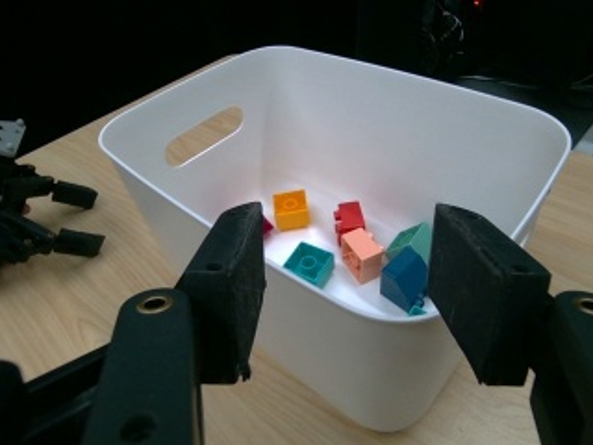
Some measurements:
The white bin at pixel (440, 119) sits 28.2 centimetres from the camera.
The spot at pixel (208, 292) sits 7.5 centimetres from the camera.
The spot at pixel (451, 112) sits 27.3 centimetres from the camera.
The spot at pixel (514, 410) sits 25.2 centimetres from the camera.
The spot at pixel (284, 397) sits 27.9 centimetres from the camera.
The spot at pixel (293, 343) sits 22.6 centimetres from the camera.
